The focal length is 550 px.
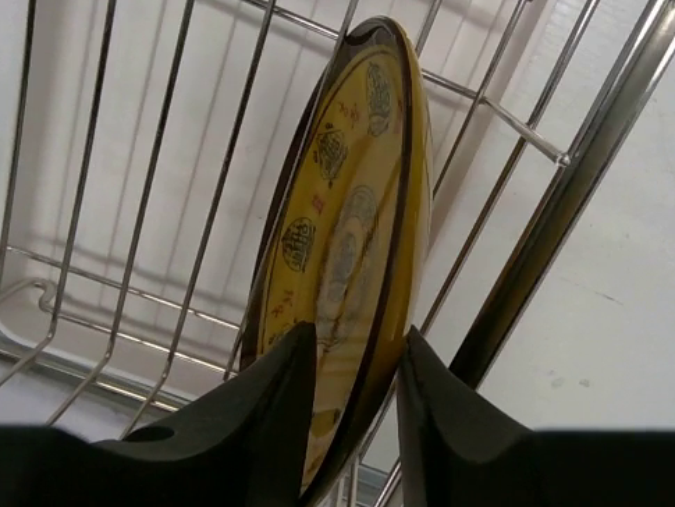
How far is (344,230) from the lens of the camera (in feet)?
0.631

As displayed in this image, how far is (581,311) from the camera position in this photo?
27.2 cm

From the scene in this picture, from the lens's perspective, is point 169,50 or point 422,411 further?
point 169,50

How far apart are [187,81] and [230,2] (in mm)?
38

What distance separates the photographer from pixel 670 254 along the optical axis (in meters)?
0.255

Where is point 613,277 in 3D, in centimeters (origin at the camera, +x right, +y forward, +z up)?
(13.9, 26.3, -1.2)

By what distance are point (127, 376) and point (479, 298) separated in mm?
203

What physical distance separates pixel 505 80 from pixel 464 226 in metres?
0.069

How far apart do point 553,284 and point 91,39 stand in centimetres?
24.3

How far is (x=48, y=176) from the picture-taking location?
0.275 metres

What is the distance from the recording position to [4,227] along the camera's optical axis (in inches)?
10.75

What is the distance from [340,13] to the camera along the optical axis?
22.6cm

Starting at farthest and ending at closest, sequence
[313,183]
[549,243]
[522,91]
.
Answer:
[522,91] → [313,183] → [549,243]

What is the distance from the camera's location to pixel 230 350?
0.291m

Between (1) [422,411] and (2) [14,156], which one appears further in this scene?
(2) [14,156]

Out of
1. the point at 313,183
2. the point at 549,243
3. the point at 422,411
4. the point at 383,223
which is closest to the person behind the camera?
the point at 422,411

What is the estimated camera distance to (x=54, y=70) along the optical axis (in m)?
0.255

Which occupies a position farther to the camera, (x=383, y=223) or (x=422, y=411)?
(x=383, y=223)

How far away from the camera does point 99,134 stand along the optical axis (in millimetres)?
259

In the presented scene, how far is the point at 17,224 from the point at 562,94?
272 mm

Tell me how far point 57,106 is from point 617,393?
0.319m

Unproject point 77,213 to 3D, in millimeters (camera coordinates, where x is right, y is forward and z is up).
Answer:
(-116, 252, 17)

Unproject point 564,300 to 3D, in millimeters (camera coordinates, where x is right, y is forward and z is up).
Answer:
(117, 271, -24)
